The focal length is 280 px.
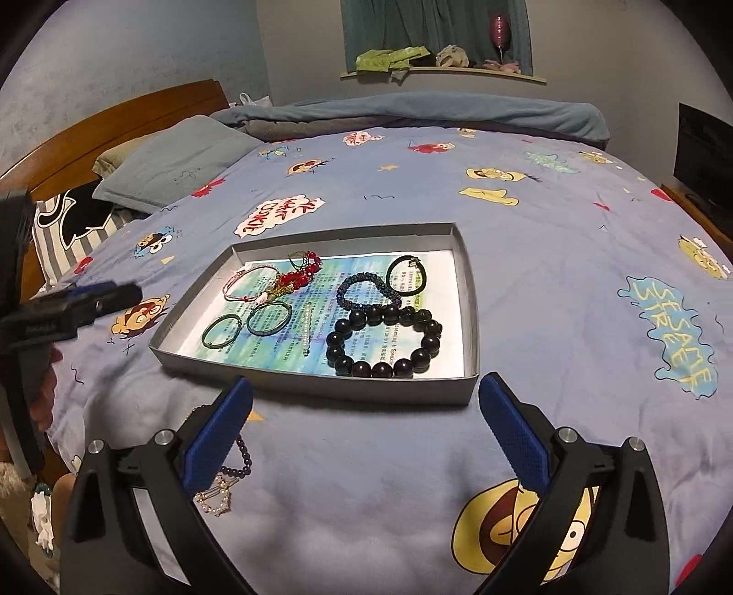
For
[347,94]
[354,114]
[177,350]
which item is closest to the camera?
[177,350]

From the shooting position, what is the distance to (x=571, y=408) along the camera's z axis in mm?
143

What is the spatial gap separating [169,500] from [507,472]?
0.169 m

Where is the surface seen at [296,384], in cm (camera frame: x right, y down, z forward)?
(-4.5, 5.7, 18.3)

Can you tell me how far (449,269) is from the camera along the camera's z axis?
276 mm

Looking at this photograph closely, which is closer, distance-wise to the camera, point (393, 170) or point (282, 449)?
point (282, 449)

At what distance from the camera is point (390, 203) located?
42.7 centimetres

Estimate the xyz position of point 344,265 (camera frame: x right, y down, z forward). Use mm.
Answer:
(-20, -39, 316)

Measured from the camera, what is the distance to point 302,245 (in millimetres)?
336

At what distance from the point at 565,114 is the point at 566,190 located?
74.5 centimetres

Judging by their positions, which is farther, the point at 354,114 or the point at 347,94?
the point at 347,94

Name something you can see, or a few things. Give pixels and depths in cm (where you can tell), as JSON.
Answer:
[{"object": "gold charm", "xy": [225, 486], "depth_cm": 16.3}, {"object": "folded blanket", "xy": [412, 115], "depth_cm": 94.6}, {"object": "shallow grey tray", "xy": [320, 384], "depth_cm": 17.5}, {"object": "wooden headboard", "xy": [114, 115]}, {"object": "big black bead bracelet", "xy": [385, 341]}]

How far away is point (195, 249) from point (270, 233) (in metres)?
0.153

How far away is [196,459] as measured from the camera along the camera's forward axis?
0.060 metres

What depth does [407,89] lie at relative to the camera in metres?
1.713

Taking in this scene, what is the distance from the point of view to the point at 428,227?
29.2cm

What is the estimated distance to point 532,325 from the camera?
0.206m

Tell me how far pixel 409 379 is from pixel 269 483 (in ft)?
0.414
